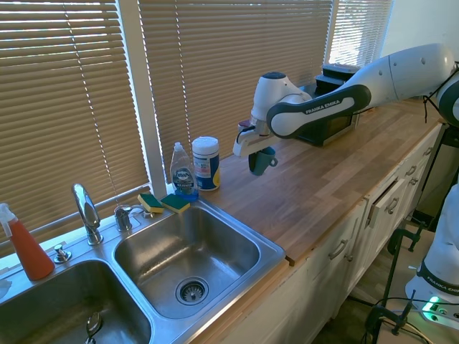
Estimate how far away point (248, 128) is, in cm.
89.0
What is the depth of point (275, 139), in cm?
99.3
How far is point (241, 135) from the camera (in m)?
0.886
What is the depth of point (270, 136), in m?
0.968
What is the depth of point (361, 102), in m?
0.669
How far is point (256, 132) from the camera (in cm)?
91.0
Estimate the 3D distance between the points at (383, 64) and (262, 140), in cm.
40.5
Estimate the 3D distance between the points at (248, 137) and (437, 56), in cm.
49.5
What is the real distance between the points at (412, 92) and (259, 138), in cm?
43.2
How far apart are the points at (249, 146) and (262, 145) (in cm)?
6.8
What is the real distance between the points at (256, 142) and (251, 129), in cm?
5.4
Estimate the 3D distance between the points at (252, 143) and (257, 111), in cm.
10.7
